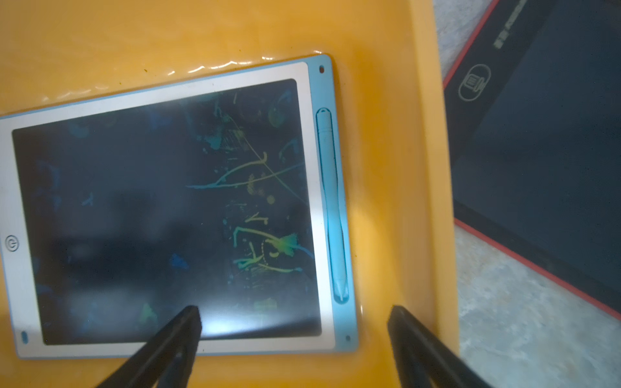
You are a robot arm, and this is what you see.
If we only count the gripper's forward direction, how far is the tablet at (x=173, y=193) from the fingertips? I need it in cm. Something like 5.9 centimeters.
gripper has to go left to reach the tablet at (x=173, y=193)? yes
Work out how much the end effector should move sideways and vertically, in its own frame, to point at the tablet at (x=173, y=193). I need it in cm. It's 8.0 centimeters to the left and 2.6 centimeters up.
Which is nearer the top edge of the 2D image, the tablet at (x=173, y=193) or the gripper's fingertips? The tablet at (x=173, y=193) is closer to the top edge than the gripper's fingertips.
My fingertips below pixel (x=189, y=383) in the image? No.
